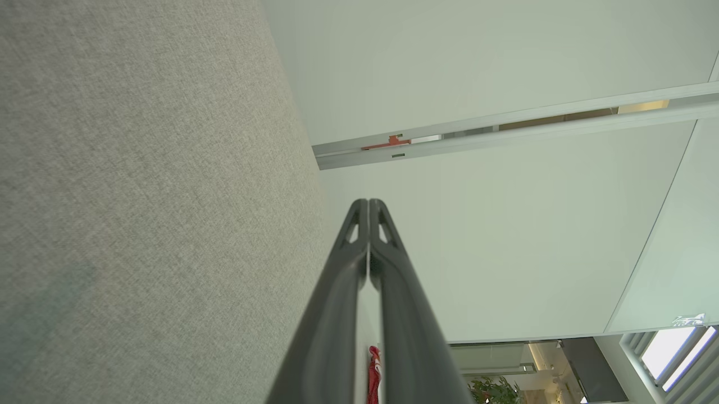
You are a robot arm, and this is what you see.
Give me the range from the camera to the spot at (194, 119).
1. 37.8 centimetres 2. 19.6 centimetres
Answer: 2. 19.6 centimetres
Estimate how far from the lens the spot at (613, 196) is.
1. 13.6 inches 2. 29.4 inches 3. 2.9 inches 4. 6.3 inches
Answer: 2. 29.4 inches
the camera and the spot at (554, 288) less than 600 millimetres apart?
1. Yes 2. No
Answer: 2. No
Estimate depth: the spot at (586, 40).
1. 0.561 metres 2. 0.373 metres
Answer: 1. 0.561 metres
